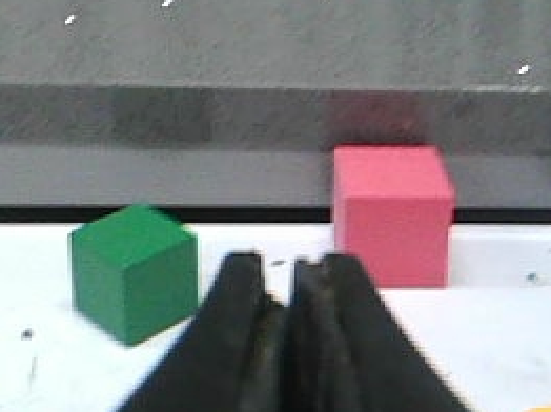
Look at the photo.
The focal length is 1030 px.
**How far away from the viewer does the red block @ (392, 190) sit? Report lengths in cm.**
Maybe 56.0 cm.

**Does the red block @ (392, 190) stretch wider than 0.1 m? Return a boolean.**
False

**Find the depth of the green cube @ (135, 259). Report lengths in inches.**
Its depth is about 20.1 in.

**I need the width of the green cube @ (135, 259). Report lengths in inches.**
Around 2.5 in, I'd say.

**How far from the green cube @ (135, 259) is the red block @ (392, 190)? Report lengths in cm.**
It's about 14.3 cm.

